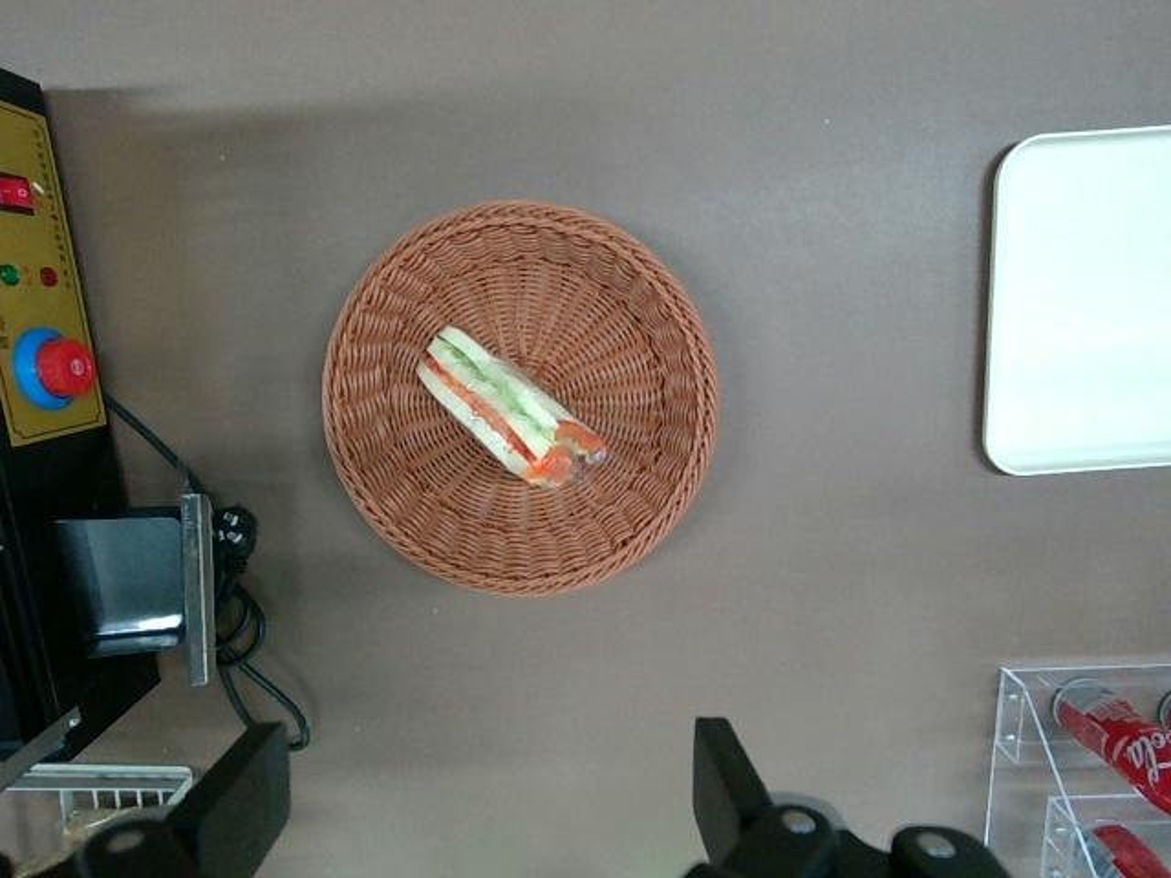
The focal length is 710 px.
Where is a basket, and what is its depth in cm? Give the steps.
Position in the image: (623, 293)
Endpoints: (379, 258), (661, 540)
Apparent span = sqrt((661 - 379)^2 + (540 - 258)^2) = 399 px
Actual span: about 29.3 cm
Depth = focal length * actual span / apparent span = 710 * 29.3 / 399 = 52.1 cm
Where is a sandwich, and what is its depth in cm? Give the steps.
Position in the image: (511, 405)
Endpoints: (480, 441), (532, 382)
Apparent span = sqrt((532 - 480)^2 + (441 - 382)^2) = 79 px
Actual span: about 5.3 cm
Depth = focal length * actual span / apparent span = 710 * 5.3 / 79 = 47.6 cm
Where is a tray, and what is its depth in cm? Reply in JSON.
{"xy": [1078, 304], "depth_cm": 56.5}
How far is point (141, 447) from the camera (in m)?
0.587
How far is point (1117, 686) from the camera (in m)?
0.627
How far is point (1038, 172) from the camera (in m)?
0.545
